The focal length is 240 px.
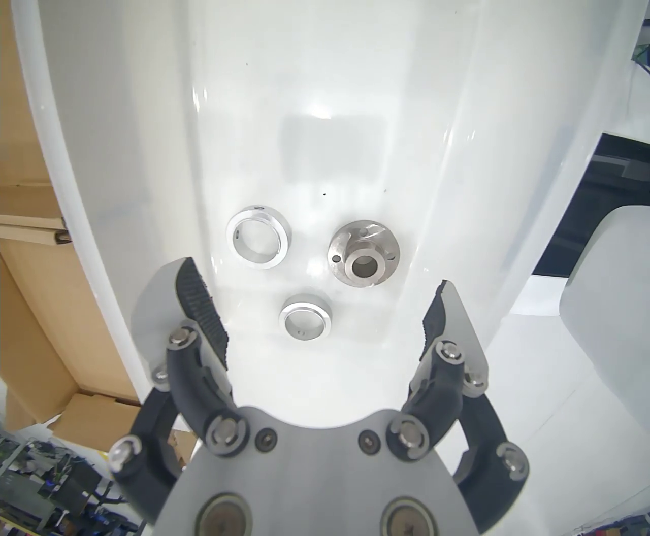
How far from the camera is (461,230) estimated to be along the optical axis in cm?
18.2

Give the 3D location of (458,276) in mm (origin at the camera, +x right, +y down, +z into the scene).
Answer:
(119, 4, 202)

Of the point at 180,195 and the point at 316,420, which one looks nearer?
the point at 180,195

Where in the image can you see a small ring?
[306, 314]

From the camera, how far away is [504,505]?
0.05 m

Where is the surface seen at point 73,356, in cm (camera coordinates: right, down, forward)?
(-33.1, 11.5, 30.8)

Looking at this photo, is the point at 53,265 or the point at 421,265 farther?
the point at 53,265

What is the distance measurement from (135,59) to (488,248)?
0.29 meters

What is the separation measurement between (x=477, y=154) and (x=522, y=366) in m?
1.50

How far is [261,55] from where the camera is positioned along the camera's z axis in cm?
14.1

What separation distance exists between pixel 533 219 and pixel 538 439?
2.29 metres

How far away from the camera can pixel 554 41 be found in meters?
0.12

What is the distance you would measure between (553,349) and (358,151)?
5.068 ft

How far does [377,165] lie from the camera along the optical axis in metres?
0.17

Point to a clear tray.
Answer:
[456, 177]

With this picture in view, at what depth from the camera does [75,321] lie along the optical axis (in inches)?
10.68

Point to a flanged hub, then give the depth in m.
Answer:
(363, 253), 0.177 m

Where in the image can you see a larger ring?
[259,236]

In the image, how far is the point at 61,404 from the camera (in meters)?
0.33

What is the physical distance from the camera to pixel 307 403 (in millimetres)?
303

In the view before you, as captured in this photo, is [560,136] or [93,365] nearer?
[560,136]
